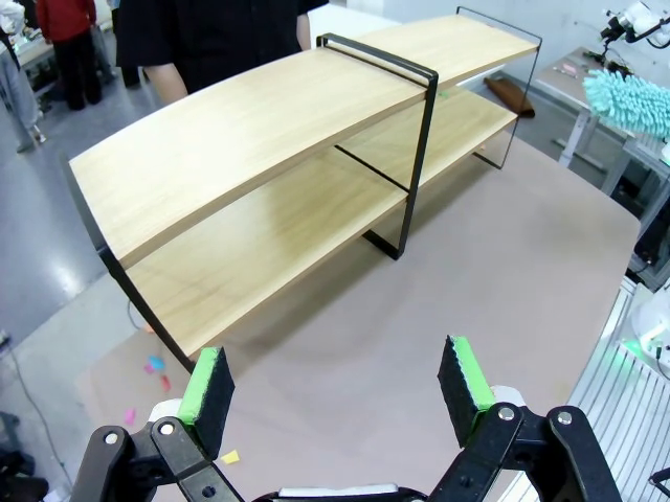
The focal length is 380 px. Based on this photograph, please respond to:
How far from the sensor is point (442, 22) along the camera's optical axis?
631mm

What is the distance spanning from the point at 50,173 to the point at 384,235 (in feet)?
8.630

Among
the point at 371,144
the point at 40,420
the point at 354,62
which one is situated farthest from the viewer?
the point at 40,420

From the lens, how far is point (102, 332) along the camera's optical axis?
1422 mm

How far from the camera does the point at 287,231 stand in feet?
1.720

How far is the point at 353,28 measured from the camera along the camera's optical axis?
150.6cm

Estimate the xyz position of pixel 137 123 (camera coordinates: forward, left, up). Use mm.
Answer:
(386, 232, 156)

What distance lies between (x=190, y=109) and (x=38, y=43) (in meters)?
3.350

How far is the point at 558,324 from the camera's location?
1.990 feet

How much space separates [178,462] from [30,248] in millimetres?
2411

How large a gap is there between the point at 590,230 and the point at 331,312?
2.095 ft

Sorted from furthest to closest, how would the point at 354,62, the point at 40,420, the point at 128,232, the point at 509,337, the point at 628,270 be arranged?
the point at 628,270
the point at 40,420
the point at 509,337
the point at 354,62
the point at 128,232

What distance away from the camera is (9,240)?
1.762m

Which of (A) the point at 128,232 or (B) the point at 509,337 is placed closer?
(A) the point at 128,232

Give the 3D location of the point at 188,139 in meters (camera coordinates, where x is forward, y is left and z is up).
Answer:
(0.359, 0.150, 0.120)

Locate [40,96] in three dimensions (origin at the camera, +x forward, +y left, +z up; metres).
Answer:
(2.683, 2.902, 1.575)

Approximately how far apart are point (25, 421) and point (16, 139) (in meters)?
2.496

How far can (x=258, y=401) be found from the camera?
1.746 feet

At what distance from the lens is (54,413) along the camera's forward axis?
3.851ft

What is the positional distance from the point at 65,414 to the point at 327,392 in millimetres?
1337

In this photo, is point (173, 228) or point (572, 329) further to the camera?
point (572, 329)

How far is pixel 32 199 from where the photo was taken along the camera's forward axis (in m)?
1.992

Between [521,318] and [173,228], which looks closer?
[173,228]
